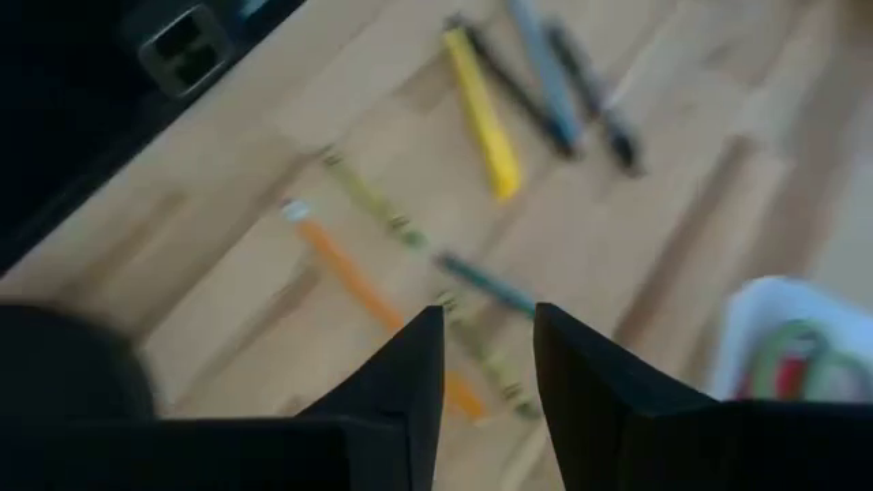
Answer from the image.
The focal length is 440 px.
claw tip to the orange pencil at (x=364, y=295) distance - 163 millimetres
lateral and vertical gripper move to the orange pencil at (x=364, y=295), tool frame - left by 58 millimetres, down by 62 millimetres
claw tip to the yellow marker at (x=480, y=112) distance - 216 millimetres
